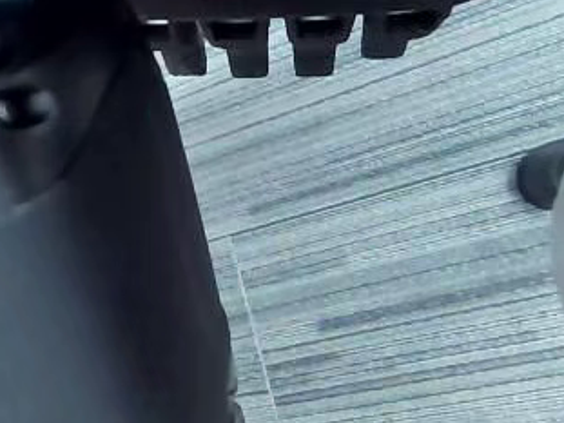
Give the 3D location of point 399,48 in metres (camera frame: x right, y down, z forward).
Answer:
(0.023, -0.032, 0.107)

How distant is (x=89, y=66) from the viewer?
0.178 ft

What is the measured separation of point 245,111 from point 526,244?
1.083 ft

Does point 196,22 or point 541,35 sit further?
point 541,35

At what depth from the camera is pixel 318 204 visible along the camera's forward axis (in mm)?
622

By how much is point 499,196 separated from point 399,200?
0.10 meters

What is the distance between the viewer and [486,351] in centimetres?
58.1

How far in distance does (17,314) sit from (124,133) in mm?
22

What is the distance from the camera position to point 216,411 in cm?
8.2

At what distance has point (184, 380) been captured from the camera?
0.240 feet

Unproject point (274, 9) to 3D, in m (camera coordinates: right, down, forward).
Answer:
(-0.001, -0.028, 0.074)

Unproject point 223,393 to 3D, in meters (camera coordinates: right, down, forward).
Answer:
(-0.009, 0.027, 0.087)

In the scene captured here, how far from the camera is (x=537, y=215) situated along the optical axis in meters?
0.56

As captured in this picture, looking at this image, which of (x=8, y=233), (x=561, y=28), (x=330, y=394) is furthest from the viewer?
(x=330, y=394)

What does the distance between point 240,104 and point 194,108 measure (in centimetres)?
6.0

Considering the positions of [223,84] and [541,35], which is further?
[223,84]

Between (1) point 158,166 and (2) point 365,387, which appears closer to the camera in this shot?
(1) point 158,166

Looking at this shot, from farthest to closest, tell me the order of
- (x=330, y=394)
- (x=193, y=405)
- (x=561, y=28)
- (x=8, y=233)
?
(x=330, y=394) → (x=561, y=28) → (x=193, y=405) → (x=8, y=233)

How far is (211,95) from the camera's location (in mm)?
651

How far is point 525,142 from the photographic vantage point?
0.56 meters

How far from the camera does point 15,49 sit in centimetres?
5.2

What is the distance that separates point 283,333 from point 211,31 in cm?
57.3

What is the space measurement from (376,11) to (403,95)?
530 mm
